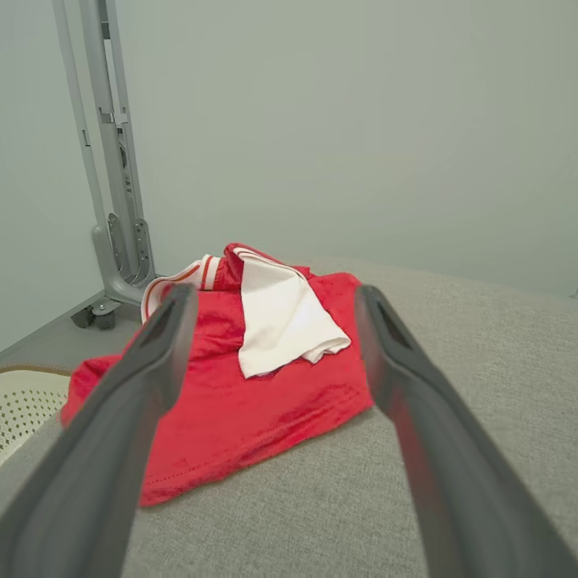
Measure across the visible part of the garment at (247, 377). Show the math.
Physical size ≈ 17.7 cm
Opposite edges: (233, 244), (257, 462)
Apparent size = √((257 - 233)² + (462 - 244)²) = 219 px
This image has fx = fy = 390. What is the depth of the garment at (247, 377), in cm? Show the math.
Depth = focal length · physical size / apparent size = 390 · 17.7 / 219 = 31.5 cm
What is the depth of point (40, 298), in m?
0.842
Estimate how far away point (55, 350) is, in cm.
93.2
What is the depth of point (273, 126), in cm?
78.6
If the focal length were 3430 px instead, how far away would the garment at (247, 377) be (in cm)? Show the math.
Depth = focal length · physical size / apparent size = 3430 · 17.7 / 219 = 277.2 cm
